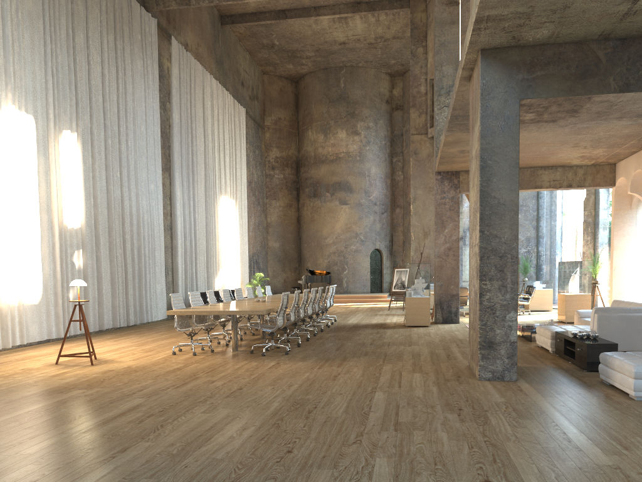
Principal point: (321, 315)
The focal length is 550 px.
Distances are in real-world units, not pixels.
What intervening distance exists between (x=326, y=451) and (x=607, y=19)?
17.1ft

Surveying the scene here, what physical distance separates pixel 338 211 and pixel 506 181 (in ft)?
71.3

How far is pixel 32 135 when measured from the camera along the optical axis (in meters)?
10.6

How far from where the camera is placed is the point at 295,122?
29426 mm

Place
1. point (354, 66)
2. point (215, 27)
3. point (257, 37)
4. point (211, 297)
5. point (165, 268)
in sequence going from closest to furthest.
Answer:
point (211, 297)
point (165, 268)
point (215, 27)
point (257, 37)
point (354, 66)

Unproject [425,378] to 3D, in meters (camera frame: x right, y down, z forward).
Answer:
(1.29, 0.77, 6.82)

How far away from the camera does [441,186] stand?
45.7ft

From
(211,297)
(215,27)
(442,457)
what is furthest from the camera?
(215,27)

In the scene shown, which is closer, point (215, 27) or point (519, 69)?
point (519, 69)

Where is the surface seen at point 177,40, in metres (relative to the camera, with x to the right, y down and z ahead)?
(-4.61, -8.81, 17.66)

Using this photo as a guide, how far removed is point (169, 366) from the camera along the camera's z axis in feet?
26.4

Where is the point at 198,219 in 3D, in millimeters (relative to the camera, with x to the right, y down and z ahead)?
(-4215, -3306, 18945)

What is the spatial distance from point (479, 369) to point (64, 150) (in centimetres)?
979

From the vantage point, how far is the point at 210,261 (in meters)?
20.0

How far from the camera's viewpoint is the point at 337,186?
27688mm

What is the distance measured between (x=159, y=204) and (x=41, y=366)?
8.71 m

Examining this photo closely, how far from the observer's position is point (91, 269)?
1259cm

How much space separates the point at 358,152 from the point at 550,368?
72.5 ft

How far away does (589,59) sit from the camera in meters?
6.17

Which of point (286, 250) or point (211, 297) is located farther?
point (286, 250)

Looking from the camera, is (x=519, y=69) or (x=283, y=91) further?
(x=283, y=91)

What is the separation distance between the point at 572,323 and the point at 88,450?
1249cm

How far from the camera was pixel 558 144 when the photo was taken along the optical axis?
11094 millimetres
